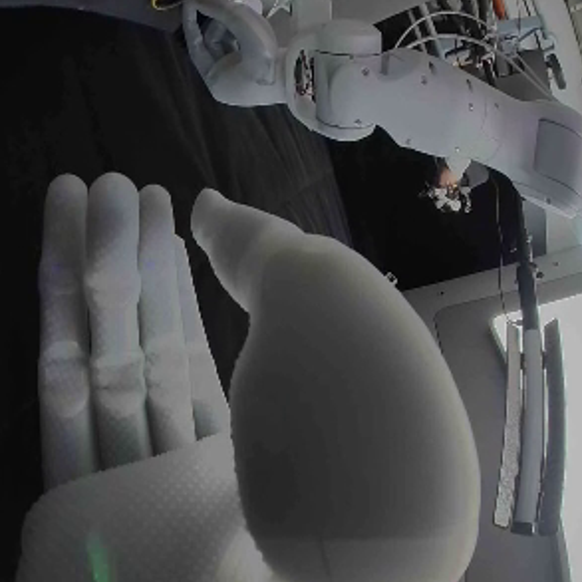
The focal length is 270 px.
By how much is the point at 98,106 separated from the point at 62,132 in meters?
0.122

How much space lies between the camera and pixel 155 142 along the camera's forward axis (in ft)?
2.108

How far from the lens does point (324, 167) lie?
90.86 inches

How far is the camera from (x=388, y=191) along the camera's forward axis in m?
2.607

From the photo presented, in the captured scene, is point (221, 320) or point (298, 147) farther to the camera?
point (298, 147)

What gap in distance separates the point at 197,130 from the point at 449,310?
2317mm

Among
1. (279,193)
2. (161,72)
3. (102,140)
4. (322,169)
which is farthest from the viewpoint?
(322,169)

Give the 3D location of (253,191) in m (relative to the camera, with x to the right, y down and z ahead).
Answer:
(-0.151, -0.334, 1.090)

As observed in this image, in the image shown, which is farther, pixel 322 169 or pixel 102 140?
pixel 322 169

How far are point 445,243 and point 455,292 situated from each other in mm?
424

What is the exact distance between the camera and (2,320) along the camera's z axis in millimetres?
261

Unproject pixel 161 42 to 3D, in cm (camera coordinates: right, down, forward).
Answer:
(-41.0, -69.8, 70.3)

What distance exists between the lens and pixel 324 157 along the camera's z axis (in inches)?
94.41

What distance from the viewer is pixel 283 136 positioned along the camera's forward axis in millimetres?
1526

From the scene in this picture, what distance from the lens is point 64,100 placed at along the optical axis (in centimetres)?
39.4

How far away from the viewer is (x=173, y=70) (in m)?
0.746

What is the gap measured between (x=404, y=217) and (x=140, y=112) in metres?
2.566

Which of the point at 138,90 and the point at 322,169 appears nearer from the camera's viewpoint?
the point at 138,90

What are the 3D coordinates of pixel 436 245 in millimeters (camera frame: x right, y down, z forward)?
(1500, -379, 2580)

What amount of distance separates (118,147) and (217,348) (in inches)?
20.29

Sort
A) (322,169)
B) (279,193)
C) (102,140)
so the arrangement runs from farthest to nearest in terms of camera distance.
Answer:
(322,169), (279,193), (102,140)

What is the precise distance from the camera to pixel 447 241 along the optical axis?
8.261 feet

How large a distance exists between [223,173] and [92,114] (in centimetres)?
50.4
